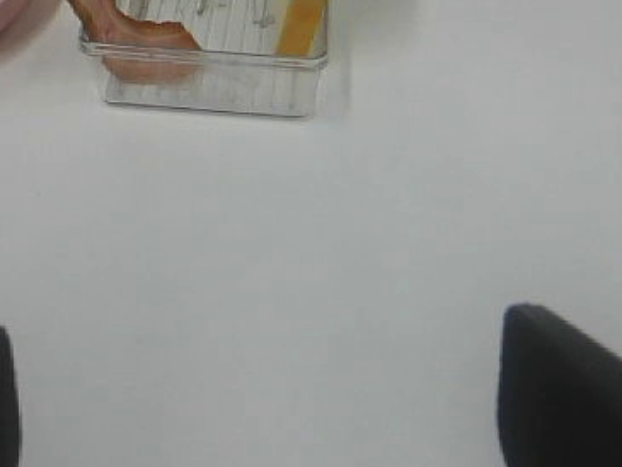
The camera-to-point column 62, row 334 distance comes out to 0.387 m.
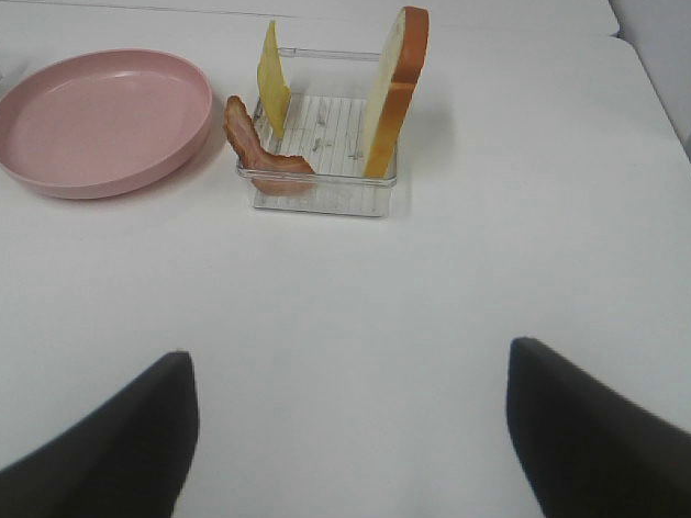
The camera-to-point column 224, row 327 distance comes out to 0.406 m.
